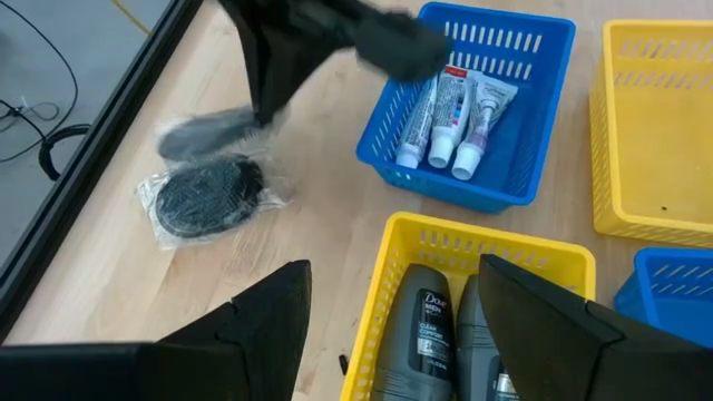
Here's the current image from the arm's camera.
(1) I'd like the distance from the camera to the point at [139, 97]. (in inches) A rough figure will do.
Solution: 14in.
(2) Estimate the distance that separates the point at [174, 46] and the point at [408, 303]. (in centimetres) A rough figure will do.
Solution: 38cm.
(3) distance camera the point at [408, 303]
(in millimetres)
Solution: 218mm.
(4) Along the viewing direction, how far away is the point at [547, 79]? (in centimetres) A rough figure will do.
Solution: 26cm.
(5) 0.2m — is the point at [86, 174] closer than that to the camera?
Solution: No.
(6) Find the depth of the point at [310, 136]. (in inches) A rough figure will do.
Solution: 13in.
